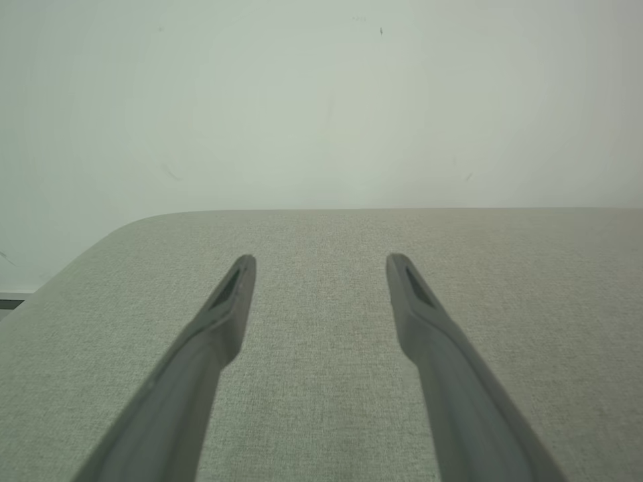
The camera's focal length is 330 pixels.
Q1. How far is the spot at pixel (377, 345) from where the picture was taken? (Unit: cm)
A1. Roughly 24.9 centimeters.

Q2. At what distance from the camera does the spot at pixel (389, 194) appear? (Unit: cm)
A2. About 67.7 centimeters.

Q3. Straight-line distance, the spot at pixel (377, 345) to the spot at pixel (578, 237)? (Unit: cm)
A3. That's roughly 31.5 centimeters.

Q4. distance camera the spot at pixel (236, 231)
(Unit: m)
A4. 0.436 meters, roughly.

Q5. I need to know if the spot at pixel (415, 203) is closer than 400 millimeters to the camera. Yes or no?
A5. no

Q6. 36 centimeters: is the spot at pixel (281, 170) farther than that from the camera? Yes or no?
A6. yes

